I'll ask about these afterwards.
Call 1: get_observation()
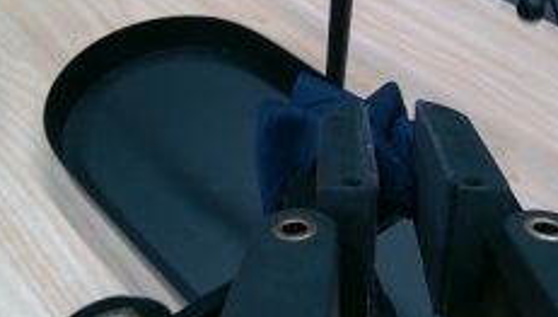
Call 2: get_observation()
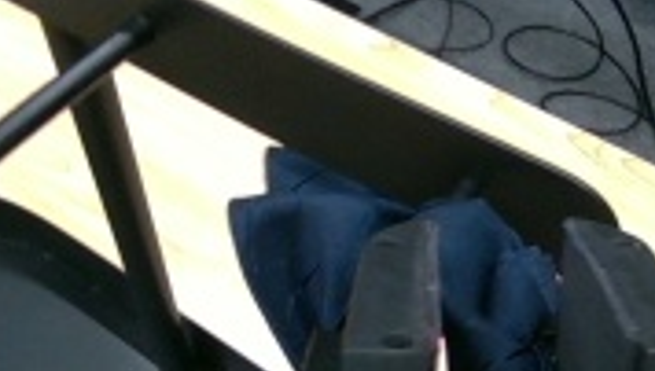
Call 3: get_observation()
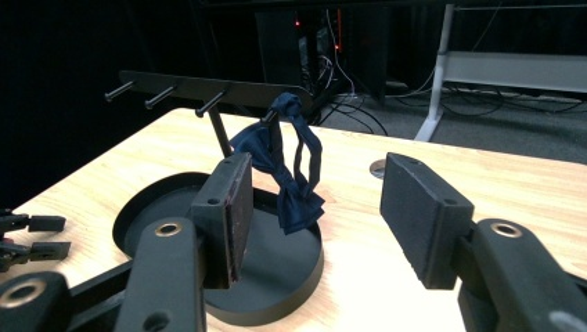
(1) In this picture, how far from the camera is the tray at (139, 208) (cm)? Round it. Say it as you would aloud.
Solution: forty-four centimetres
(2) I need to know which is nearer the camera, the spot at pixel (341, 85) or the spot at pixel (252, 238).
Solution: the spot at pixel (252, 238)
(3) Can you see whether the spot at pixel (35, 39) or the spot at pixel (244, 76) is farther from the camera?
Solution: the spot at pixel (244, 76)
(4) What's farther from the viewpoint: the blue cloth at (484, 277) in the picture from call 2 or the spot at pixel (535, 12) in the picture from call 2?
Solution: the spot at pixel (535, 12) in the picture from call 2
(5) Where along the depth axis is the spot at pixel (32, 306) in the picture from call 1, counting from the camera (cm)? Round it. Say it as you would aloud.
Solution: twenty-nine centimetres
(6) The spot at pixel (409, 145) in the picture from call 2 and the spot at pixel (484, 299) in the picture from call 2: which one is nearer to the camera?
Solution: the spot at pixel (484, 299) in the picture from call 2
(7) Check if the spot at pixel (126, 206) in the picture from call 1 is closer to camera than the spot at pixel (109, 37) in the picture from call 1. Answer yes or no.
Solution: yes
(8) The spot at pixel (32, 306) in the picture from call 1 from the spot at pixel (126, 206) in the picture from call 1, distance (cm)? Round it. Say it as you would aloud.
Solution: seven centimetres
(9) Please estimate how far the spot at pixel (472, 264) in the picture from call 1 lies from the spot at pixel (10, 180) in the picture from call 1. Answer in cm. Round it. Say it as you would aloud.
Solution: thirty-two centimetres
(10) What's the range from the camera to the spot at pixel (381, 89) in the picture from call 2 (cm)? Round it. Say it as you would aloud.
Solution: thirteen centimetres
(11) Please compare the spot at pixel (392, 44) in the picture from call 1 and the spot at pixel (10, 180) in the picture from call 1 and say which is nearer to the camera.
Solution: the spot at pixel (10, 180) in the picture from call 1
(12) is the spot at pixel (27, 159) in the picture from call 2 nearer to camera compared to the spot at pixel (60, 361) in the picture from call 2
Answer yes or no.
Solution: no
